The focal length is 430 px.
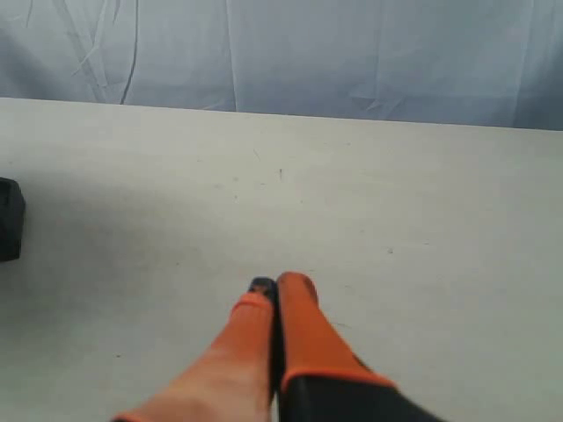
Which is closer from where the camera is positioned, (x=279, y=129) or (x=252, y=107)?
(x=279, y=129)

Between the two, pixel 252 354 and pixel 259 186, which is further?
pixel 259 186

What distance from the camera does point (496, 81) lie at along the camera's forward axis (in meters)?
0.699

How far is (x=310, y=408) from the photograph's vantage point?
6.1 centimetres

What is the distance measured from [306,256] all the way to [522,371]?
187 millimetres

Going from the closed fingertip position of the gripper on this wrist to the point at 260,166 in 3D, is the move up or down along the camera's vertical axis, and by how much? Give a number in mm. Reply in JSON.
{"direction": "up", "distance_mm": 65}

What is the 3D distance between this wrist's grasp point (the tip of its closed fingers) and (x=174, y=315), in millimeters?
251

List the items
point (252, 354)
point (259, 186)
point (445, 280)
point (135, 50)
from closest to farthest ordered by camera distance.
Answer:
point (252, 354) < point (445, 280) < point (259, 186) < point (135, 50)

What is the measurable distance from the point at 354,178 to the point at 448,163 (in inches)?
5.03

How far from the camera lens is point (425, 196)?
48.7 centimetres

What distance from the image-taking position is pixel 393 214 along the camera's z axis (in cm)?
46.1

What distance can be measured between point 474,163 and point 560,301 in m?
0.231

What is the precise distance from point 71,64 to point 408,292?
72.6 centimetres

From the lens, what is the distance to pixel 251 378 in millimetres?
69

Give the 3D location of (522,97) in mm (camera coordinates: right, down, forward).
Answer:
(390, -154, 706)

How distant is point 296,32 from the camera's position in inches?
27.78

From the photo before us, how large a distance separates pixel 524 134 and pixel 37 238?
0.625 meters

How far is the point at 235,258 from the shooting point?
40.3 cm

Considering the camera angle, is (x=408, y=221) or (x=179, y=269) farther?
(x=408, y=221)

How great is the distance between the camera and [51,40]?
0.778 m

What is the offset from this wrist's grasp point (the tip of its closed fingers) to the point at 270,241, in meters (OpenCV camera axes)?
(-0.009, 0.016, 0.303)

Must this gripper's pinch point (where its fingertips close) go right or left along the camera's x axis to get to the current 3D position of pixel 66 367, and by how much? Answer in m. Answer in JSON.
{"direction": "left", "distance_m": 0.150}

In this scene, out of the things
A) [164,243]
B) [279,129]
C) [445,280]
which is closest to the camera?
[445,280]

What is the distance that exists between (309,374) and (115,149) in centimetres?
57.3

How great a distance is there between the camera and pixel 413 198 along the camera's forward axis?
19.13 inches

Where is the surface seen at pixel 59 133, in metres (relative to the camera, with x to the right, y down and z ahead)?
(-0.320, -0.086, 0.634)

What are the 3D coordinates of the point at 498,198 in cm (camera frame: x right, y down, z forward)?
(24.2, 0.7, 48.4)
